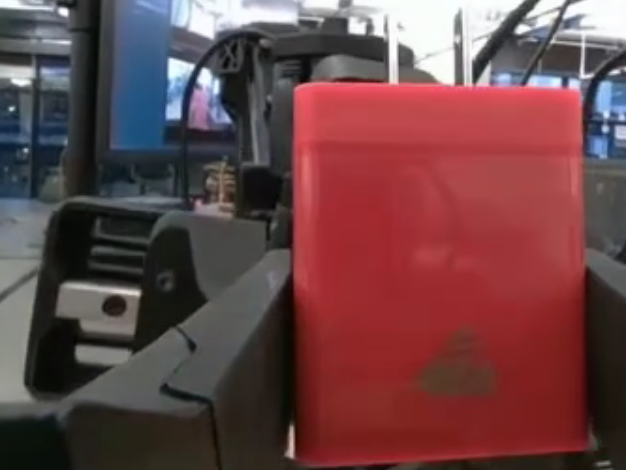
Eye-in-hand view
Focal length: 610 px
Determine whether the red block at column 440, row 224 is wider than 33 mm.
Answer: Yes.
Estimate how far from the lens the red block at column 440, row 224 is.
Answer: About 93 mm from the camera.
